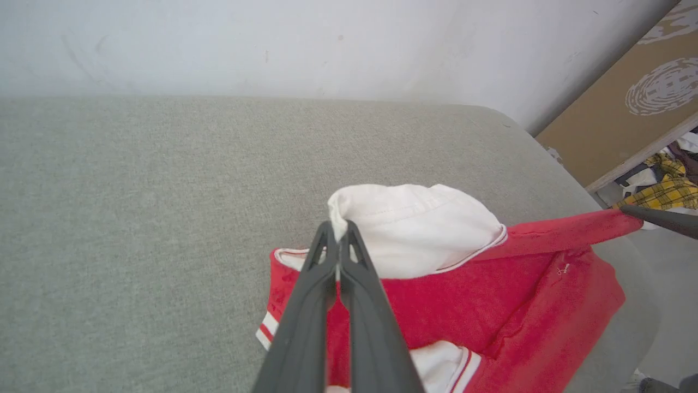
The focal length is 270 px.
What's the range from the camera to the red jersey T-shirt at pixel (447, 305)? (Unit: cm) A rough figure will do.

24 centimetres

How much further from the camera does the surface at (425, 105) appear to be than the grey upholstered bench at pixel (136, 190)? (Unit: cm) A rough figure will do.

28 centimetres

I need the depth offset of the surface at (588, 258) relative to the surface at (71, 129), please. (Unit: cm) A rough figure will do.

8 centimetres

the surface at (58, 205) or the surface at (542, 119) nearer to camera

The surface at (58, 205)

The surface at (460, 369) — depth? (Unit: cm) A rough figure will do.

20 centimetres

Let me check the distance from the surface at (460, 369) to the grey upholstered bench at pixel (136, 190). (Unit: cm) A rough figure will do.

30 centimetres

